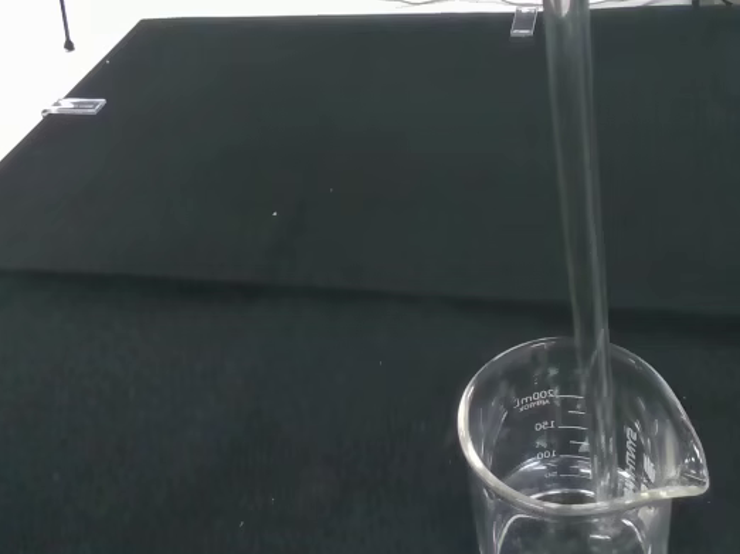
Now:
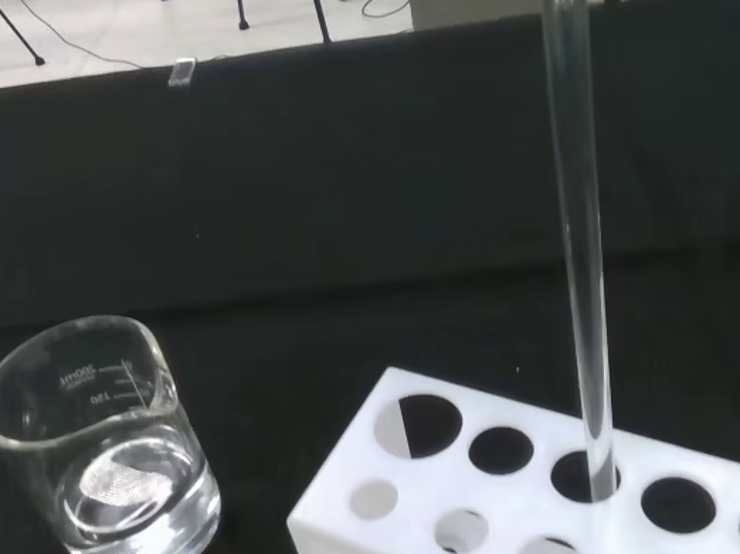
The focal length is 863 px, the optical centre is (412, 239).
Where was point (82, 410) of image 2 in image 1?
[525, 436]
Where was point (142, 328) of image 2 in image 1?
[647, 367]
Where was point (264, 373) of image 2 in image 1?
hidden
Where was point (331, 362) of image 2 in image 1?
out of view
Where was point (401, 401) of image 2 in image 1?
out of view
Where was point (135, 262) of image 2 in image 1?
[501, 240]
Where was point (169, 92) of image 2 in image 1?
[512, 44]
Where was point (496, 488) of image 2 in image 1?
out of view
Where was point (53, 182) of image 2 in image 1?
[397, 130]
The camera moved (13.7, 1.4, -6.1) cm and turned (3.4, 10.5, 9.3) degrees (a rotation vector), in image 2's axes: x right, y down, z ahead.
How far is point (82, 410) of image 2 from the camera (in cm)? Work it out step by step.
In image 1: (525, 436)
Lens distortion: small
Without the rotation = (525, 436) rotated by (-3.4, -10.5, -9.3) degrees = (402, 480)
Disparity in x = 402 - 82 = 320 px
Pixels from centre = 402 - 412 = -10 px
Depth = (focal length · move right - pixels from centre · move ahead) / disparity = (863 · 13.7 - (-10) · (-6.1)) / 320 = (11823.1 - 61) / 320 = 11762.1 / 320 = 36.8 cm
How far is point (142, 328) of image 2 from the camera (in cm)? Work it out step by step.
In image 1: (647, 367)
Lens distortion: small
Without the rotation = (647, 367) rotated by (-3.4, -10.5, -9.3) degrees = (506, 388)
Disparity in x = 506 - 142 = 364 px
Pixels from centre = 506 - 412 = 94 px
Depth = (focal length · move right - pixels from centre · move ahead) / disparity = (863 · 13.7 - 94 · (-6.1)) / 364 = (11823.1 - (-573.4)) / 364 = 12396.5 / 364 = 34.1 cm
